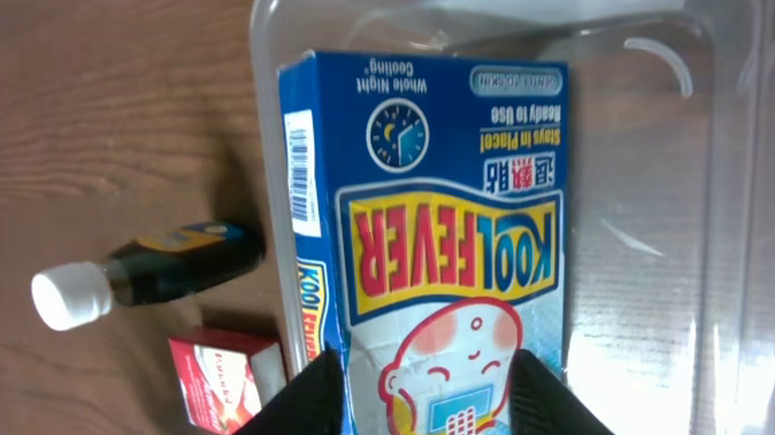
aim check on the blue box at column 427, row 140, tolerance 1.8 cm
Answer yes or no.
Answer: No.
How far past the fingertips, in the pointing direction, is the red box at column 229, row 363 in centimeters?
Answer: 15.1 cm.
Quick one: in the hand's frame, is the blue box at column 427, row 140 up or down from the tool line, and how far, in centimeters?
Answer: Up 4.3 cm.
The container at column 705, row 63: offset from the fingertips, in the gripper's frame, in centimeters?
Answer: Right 10.1 cm, up 5.9 cm, forward 9.6 cm.
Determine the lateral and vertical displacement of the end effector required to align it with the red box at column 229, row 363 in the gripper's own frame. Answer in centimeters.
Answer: Left 13.2 cm, down 13.2 cm.
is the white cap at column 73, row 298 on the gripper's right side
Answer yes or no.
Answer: No.
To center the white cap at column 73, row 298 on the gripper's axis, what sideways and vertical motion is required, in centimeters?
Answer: Left 16.5 cm, down 4.4 cm.
